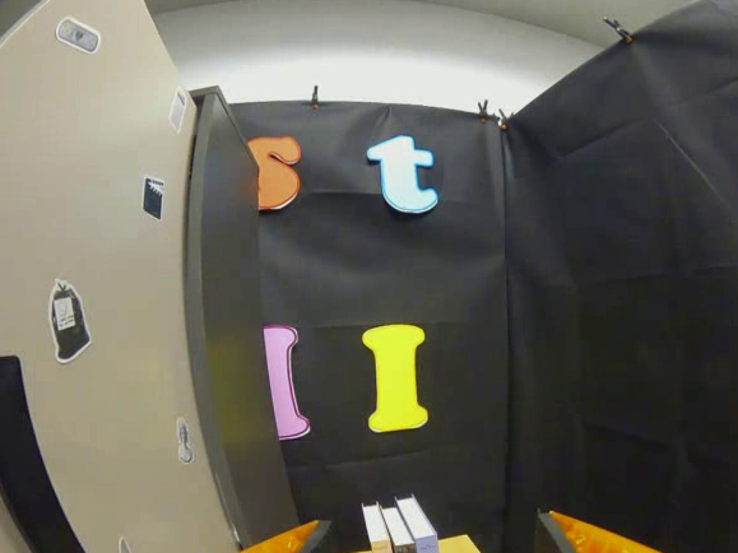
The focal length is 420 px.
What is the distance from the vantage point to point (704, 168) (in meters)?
0.449

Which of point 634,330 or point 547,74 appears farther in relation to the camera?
point 547,74

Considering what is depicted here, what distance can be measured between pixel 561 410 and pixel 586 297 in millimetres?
292

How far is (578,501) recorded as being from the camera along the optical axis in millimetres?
653

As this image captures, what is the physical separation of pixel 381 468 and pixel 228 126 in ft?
2.929

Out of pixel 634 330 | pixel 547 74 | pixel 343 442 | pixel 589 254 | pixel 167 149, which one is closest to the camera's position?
pixel 167 149

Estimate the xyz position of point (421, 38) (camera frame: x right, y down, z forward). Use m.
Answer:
(0.140, -0.959, 1.200)

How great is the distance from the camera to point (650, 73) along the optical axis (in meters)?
0.532

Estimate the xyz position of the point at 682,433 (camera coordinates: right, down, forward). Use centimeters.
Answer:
(48.4, 26.0, 44.8)

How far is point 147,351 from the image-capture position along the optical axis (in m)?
0.290

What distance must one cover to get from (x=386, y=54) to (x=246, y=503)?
1373 mm

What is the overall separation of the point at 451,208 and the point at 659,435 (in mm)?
794

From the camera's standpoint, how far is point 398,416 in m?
0.935

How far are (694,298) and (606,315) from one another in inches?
8.36

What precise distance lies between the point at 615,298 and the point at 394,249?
21.22 inches

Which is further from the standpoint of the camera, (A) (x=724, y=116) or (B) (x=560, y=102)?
(B) (x=560, y=102)

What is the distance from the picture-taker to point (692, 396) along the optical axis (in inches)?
17.56

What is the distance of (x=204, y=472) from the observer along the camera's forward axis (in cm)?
33.8

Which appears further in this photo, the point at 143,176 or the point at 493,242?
the point at 493,242

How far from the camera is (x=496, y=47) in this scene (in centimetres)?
124.8

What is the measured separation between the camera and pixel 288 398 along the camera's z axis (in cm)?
88.9

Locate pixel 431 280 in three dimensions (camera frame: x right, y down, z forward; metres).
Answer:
(0.156, 0.011, 1.014)

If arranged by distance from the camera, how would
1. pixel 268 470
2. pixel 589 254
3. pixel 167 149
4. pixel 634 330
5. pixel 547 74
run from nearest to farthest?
1. pixel 167 149
2. pixel 268 470
3. pixel 634 330
4. pixel 589 254
5. pixel 547 74
